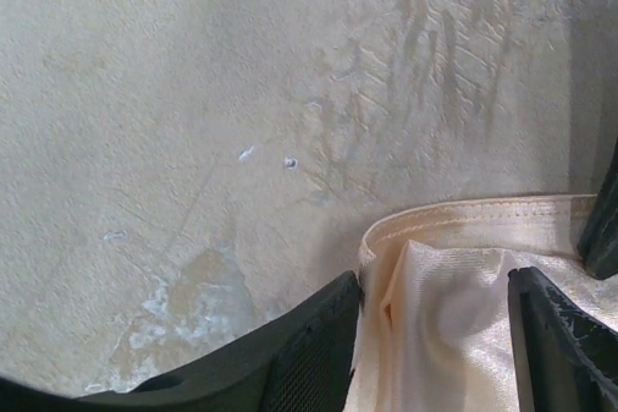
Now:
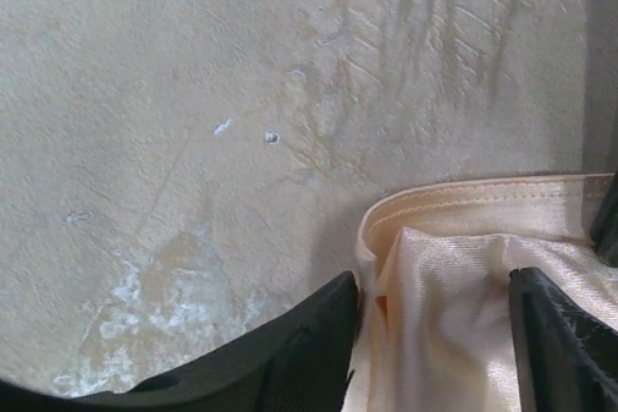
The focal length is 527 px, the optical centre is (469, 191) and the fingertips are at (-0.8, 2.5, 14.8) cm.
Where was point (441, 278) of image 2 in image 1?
[442, 288]
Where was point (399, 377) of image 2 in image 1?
[404, 381]
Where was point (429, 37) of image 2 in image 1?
[432, 72]
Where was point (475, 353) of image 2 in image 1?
[474, 357]
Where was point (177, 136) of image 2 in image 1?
[205, 161]
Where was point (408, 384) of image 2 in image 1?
[412, 387]
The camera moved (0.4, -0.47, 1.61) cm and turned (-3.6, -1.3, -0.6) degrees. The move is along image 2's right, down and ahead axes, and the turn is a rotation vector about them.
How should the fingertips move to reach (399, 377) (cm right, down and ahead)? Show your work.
Match in image 1: (404, 381)
Lens distortion: small
Without the rotation = (404, 381) rotated by (3.6, 1.3, 0.6) degrees = (416, 343)
Disparity in y = 343 - 377 = -34 px
Pixels from centre = 343 - 191 = 152 px
Depth = (focal length * move down - pixels from centre * move ahead) / disparity = (527 * (-0.47) - 152 * 1.61) / (-34) = (-247.69 - 244.72) / (-34) = -492.41 / (-34) = 14.5 cm
Right of the camera = (x - centre x) * depth / focal length = (399 - 469) * 14.5 / 527 = -1.9 cm
Down from the camera = (y - centre y) * depth / focal length = (377 - 191) * 14.5 / 527 = 5.1 cm
Offset = (right, down, depth) - fingertips = (-1.9, 5.1, 14.5) - (-0.8, 2.5, 14.8) = (-1.1, 2.6, -0.3) cm
Between the fingers? maybe
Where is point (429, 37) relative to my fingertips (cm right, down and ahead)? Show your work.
Match in image 1: (432, 72)
Lens distortion: small
Without the rotation = (432, 72) rotated by (3.6, 1.3, 0.6) degrees = (445, 37)
Disparity in x = 445 - 429 = 16 px
Pixels from centre = 445 - 469 = -24 px
Depth = (focal length * move right - pixels from centre * move ahead) / disparity = (527 * 0.4 - (-24) * 1.61) / 16 = (210.8 - (-38.64)) / 16 = 249.44 / 16 = 15.6 cm
Right of the camera = (x - centre x) * depth / focal length = (429 - 469) * 15.6 / 527 = -1.2 cm
Down from the camera = (y - centre y) * depth / focal length = (37 - 191) * 15.6 / 527 = -4.6 cm
Offset = (right, down, depth) - fingertips = (-1.2, -4.6, 15.6) - (-0.8, 2.5, 14.8) = (-0.4, -7.1, 0.8) cm
Between the fingers? no
